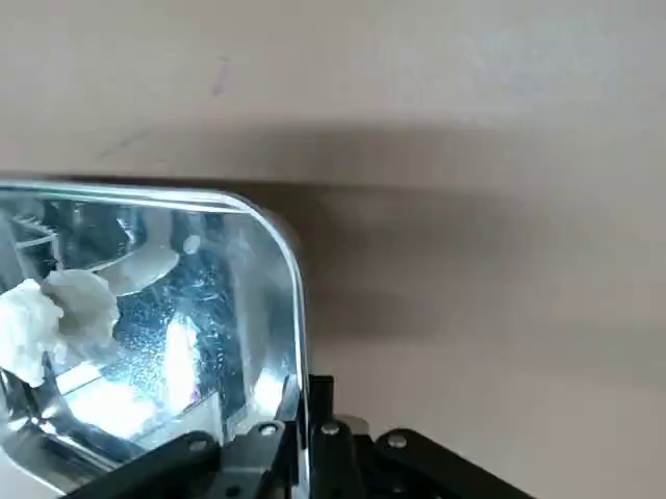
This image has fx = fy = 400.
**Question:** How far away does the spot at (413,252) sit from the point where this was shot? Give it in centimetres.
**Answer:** 21.9 cm

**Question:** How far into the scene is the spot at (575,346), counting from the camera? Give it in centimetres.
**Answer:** 21.5 cm

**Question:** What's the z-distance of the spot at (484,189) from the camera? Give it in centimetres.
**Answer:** 20.0 cm

